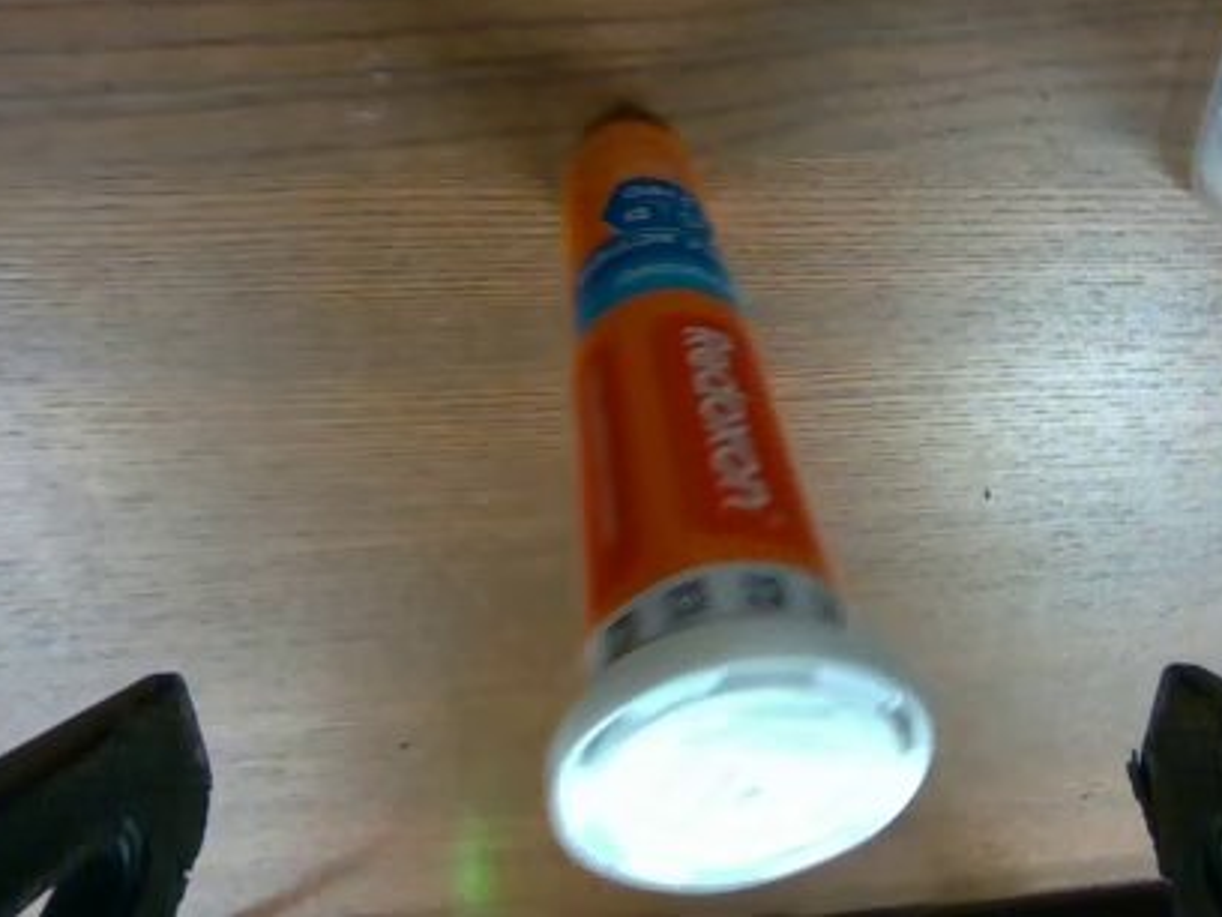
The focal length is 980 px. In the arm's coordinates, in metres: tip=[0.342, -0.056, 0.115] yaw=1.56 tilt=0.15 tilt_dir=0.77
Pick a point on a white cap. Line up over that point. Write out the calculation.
White cap: at (744, 741)
Where the gripper would land: (672, 723)
Error right in the picture ~ 0.005 m
Error up in the picture ~ 0.011 m
Picture right, in the arm's axes = (cos(yaw), sin(yaw)) = (cos(1.56), sin(1.56)) = (0.011, 1.000)
Picture up, in the arm's axes = (-sin(yaw), cos(yaw)) = (-1.000, 0.011)
Move = error right * picture right + error up * picture up = 0.005 * (0.011, 1.000) + 0.011 * (-1.000, 0.011) = (-0.011, 0.005) m
Target = tip + move = (0.342, -0.056) + (-0.011, 0.005) = (0.331, -0.051) m
Length of the move = sqrt((-0.011)**2 + 0.005**2) = 0.012 m
Lined up already (within 0.02 m)? 0.012 < 0.02, so yes
